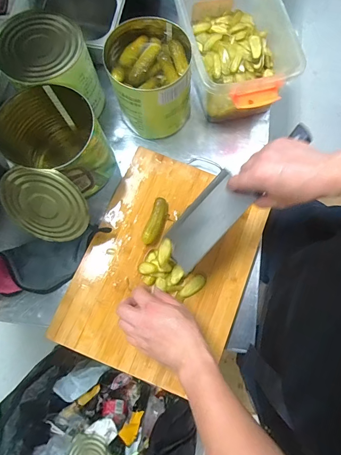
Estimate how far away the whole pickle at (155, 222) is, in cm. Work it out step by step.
Edge pixels: (165, 199), (147, 246)
Actual span: about 9.6 cm
Span in pixels = sqrt((165 - 147)^2 + (246 - 199)^2) = 50 px
Focal length: about 330 px
Distance = focal length * actual span / span in pixels = 330 * 9.6 / 50 = 63.4 cm
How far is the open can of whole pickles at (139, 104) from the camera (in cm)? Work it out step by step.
Edge pixels: (148, 16), (149, 140)
Actual span: about 24.3 cm
Span in pixels = sqrt((149 - 148)^2 + (140 - 16)^2) = 124 px
Distance = focal length * actual span / span in pixels = 330 * 24.3 / 124 = 64.7 cm
